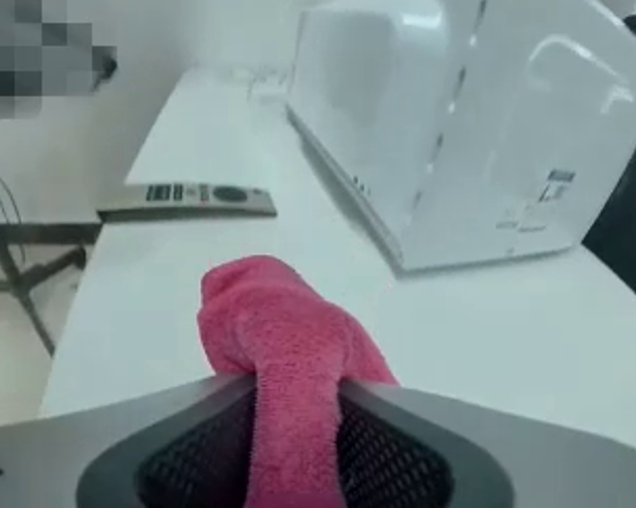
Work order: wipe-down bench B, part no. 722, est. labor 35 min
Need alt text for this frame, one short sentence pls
A gripper works above a white tabletop with a few items on it.
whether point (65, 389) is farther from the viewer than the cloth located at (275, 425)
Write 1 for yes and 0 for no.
1
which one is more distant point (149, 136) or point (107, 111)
point (107, 111)
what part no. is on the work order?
Part no. 722
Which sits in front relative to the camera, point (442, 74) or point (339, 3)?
point (442, 74)
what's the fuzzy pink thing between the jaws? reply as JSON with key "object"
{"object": "cloth"}
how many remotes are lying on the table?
There is one remote on the table.
